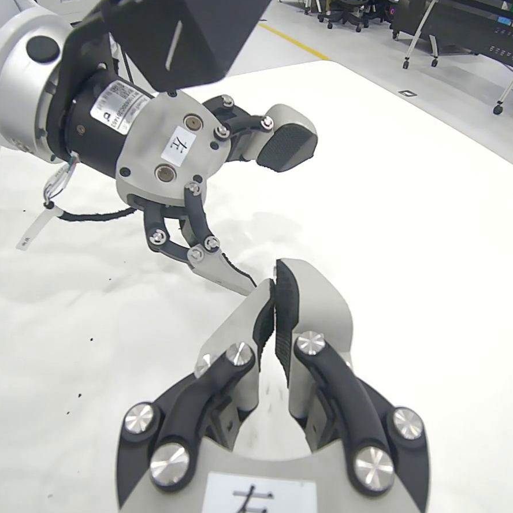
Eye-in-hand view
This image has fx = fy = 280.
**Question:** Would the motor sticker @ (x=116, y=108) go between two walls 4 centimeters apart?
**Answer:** Yes

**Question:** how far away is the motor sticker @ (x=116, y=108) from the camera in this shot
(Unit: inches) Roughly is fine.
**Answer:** 6 inches from the camera.

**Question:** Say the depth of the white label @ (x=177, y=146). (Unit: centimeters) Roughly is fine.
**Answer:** I'd say 16 centimeters.

